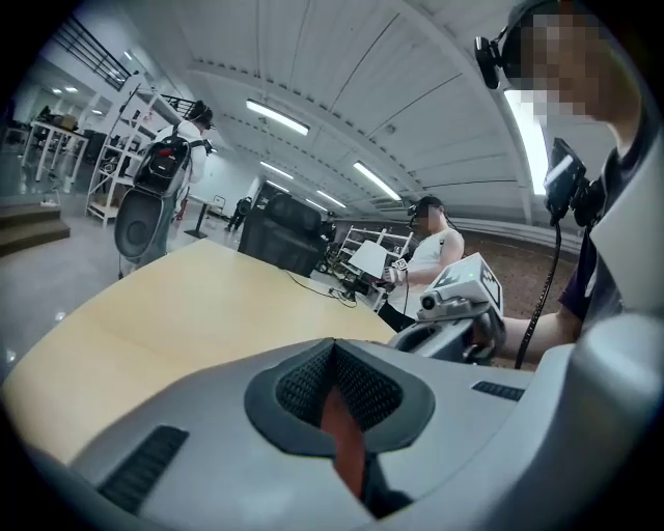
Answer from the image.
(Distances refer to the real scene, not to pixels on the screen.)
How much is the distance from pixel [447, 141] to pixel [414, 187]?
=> 1.22 metres.
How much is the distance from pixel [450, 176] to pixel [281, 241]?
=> 2.79 metres.
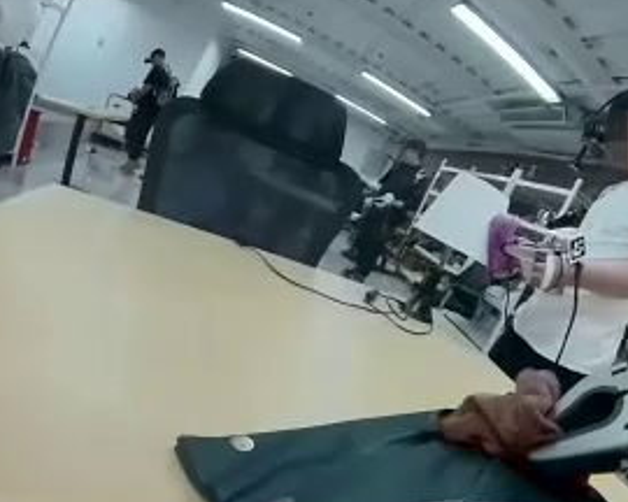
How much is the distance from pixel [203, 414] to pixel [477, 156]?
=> 5.01 metres.
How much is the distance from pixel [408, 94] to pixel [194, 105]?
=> 4.91 metres.
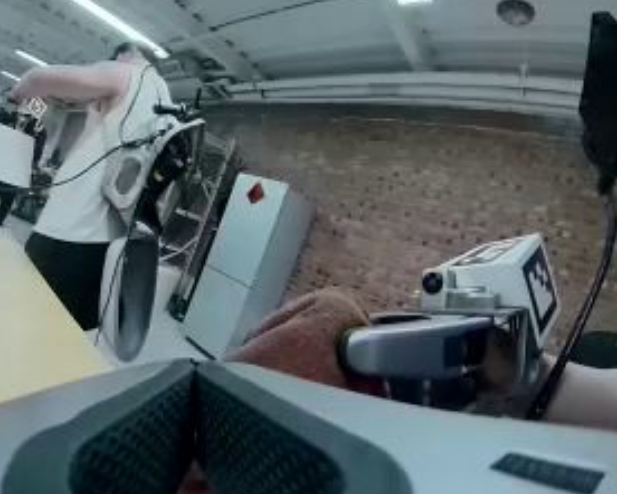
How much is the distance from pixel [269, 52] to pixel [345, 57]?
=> 0.79 metres.
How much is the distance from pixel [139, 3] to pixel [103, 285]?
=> 2.70 metres.
